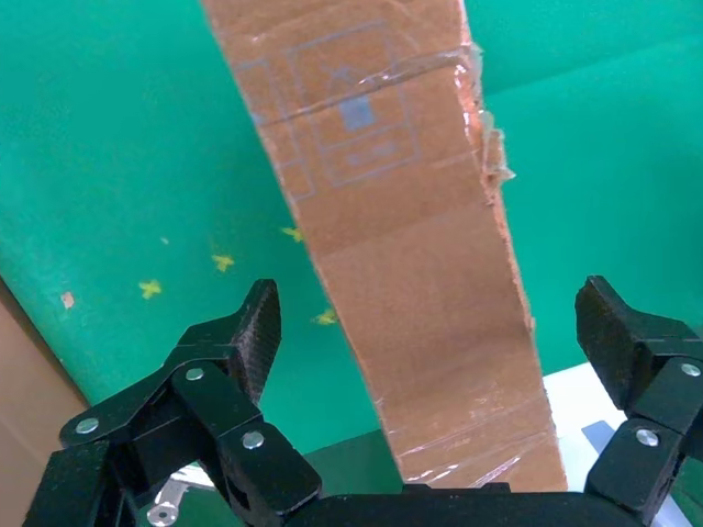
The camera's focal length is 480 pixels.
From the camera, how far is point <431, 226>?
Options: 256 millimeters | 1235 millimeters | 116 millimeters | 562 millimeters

116 millimeters

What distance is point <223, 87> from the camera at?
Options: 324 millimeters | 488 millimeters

324 millimeters

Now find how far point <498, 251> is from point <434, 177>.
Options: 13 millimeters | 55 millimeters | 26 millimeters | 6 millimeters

26 millimeters

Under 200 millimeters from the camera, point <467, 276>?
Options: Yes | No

Yes

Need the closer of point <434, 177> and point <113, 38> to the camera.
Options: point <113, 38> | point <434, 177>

point <434, 177>

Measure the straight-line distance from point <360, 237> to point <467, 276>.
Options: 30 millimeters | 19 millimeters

30 millimeters

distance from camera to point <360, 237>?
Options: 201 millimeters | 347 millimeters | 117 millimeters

117 millimeters

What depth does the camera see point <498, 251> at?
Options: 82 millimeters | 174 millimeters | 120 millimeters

120 millimeters

